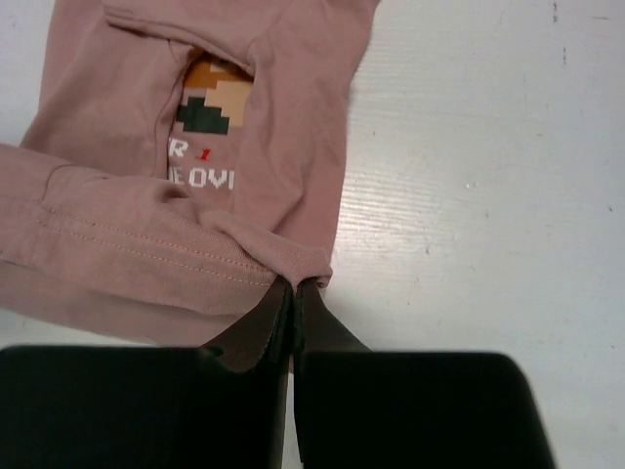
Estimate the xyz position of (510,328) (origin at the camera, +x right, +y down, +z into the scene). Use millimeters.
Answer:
(132, 59, 253)

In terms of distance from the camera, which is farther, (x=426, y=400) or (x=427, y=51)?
(x=427, y=51)

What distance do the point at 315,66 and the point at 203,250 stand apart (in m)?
0.18

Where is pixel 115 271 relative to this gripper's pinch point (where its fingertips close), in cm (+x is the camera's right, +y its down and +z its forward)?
(-7.5, -0.4, 0.7)

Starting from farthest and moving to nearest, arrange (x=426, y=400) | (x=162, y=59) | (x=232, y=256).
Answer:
(x=162, y=59)
(x=232, y=256)
(x=426, y=400)

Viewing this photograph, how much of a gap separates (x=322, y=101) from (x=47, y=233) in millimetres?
185

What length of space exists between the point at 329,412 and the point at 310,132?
250 millimetres

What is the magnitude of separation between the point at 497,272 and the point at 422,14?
0.20m

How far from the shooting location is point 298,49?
269 mm

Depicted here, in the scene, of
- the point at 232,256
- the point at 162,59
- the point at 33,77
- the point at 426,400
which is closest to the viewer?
the point at 426,400

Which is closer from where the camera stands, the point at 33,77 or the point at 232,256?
the point at 232,256

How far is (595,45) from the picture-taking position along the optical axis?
0.884 feet

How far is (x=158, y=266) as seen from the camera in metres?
0.15

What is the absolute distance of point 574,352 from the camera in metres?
0.25

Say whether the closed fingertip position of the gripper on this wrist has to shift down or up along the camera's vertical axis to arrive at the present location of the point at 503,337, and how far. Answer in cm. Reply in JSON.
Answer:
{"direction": "down", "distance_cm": 4.8}

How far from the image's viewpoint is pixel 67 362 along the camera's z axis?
0.03 metres

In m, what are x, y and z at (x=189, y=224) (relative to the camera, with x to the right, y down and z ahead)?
(-0.049, -0.006, 0.151)

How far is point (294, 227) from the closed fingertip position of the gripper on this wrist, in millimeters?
119

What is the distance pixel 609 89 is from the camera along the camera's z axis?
0.871 feet

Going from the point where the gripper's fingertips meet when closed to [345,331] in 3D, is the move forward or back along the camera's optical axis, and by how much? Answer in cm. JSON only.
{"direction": "back", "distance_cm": 5.9}

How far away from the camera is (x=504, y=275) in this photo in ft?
0.84

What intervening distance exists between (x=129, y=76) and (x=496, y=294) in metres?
0.31

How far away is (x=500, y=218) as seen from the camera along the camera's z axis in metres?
0.26

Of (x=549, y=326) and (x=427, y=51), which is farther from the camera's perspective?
(x=427, y=51)

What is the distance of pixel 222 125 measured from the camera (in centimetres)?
27.8

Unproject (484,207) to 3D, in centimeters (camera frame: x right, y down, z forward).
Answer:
(11.9, -2.3, 26.3)

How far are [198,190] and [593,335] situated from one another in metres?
0.28
